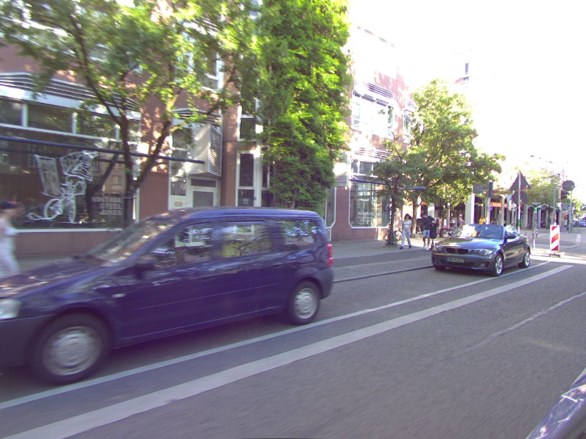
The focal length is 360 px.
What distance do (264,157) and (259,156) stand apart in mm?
253

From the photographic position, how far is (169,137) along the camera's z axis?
12.9 metres

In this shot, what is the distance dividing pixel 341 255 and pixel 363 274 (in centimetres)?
379

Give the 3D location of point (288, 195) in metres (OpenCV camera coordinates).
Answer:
(-0.20, -0.91, 14.43)

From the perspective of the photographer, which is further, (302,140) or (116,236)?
(302,140)

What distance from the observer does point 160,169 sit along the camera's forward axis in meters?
12.7

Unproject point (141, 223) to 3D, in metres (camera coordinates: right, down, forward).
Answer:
(-1.86, 0.04, 4.42)

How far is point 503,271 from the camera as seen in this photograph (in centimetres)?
1051

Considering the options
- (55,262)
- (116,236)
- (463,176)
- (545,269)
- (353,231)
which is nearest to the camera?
(55,262)

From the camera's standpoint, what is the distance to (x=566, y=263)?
481 inches

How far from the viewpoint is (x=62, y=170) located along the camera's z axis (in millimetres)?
10708

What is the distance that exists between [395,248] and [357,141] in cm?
647

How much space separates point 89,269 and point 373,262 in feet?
29.3

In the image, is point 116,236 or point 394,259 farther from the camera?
point 394,259

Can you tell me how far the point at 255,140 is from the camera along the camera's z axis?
13667 mm

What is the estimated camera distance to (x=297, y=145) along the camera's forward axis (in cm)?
1417

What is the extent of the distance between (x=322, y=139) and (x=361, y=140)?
19.5 feet

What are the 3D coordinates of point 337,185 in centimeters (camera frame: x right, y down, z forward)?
(227, -169, 1882)

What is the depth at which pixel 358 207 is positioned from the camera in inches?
988

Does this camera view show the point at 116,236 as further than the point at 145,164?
No

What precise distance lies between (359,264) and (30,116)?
1204cm

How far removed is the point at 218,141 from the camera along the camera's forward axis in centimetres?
1341

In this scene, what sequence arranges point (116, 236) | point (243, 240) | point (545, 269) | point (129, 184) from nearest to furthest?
1. point (116, 236)
2. point (243, 240)
3. point (129, 184)
4. point (545, 269)
